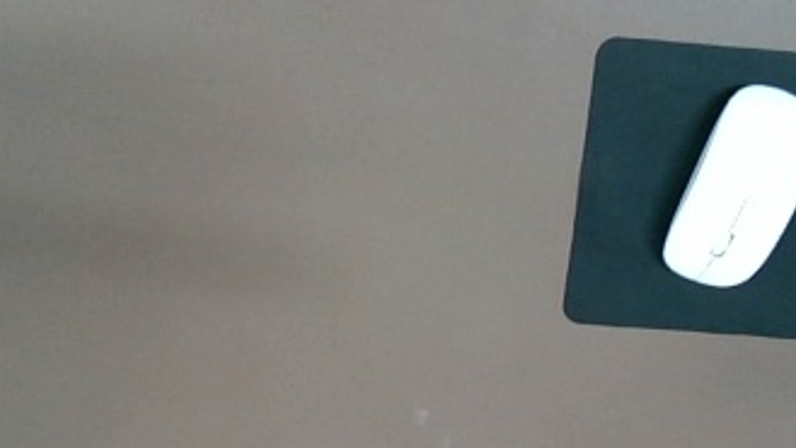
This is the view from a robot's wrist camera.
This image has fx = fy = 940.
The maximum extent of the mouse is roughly 11.0 centimetres.
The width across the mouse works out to 5.8 centimetres.
